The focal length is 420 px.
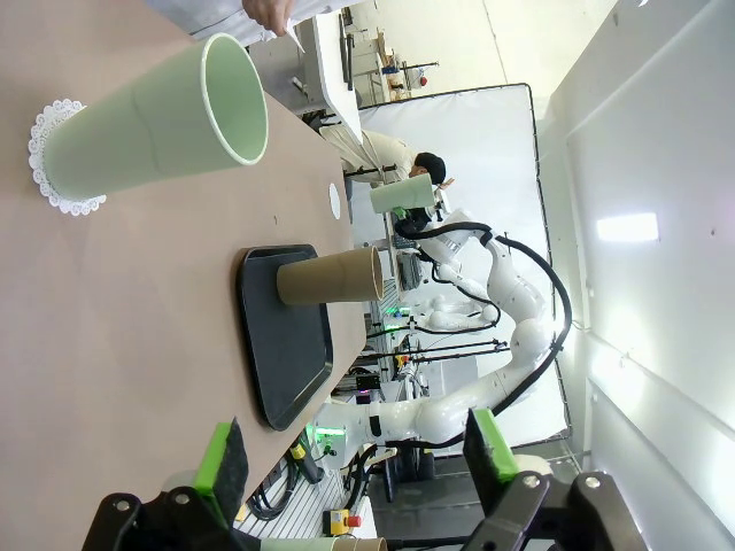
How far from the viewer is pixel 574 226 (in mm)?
3867

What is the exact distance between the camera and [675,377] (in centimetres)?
221.6

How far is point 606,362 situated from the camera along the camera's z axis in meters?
3.29

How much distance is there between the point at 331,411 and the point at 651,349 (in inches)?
105.34

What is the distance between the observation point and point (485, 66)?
146.60 inches

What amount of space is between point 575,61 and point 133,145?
409.2 centimetres

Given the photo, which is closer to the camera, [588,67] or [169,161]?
[169,161]

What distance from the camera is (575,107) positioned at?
3.33m

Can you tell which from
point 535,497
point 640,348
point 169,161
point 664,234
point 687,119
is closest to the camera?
point 535,497

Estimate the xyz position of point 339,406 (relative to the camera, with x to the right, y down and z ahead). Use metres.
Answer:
(-0.058, 0.335, 1.099)

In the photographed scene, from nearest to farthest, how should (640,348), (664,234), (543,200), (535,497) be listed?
(535,497) < (664,234) < (640,348) < (543,200)

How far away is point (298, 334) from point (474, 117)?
328.1 centimetres

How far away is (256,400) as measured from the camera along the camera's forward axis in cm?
53.3

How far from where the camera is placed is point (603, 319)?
3338 mm

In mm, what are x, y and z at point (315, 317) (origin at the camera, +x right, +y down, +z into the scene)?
(-89, 66, 813)

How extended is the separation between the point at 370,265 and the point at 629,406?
3.31 meters

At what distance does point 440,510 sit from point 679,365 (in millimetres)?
2406

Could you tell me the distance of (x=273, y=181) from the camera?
69.5cm

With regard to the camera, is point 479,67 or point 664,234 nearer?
point 664,234

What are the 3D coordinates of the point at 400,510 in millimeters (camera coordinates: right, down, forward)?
(366, 2093, 3452)

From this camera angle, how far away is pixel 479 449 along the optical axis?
0.358 ft

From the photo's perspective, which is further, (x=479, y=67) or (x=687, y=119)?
(x=479, y=67)

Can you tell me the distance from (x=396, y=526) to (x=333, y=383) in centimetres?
313.9
